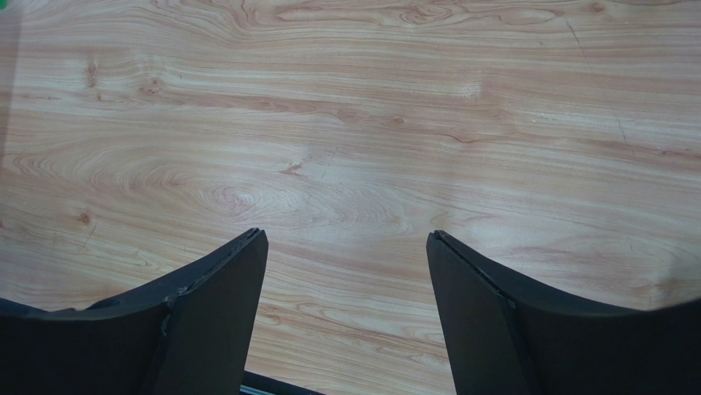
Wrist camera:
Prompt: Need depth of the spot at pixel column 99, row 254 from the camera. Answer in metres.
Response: 0.397 metres, roughly.

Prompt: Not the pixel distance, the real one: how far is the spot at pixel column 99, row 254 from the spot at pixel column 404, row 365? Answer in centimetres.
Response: 35.3 centimetres

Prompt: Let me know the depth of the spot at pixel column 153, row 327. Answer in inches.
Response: 2.6 inches, roughly.

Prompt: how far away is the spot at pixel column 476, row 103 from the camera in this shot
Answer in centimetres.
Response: 30.6 centimetres.

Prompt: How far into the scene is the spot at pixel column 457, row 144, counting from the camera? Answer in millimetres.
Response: Around 308 millimetres.

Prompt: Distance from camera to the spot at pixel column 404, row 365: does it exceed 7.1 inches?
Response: yes

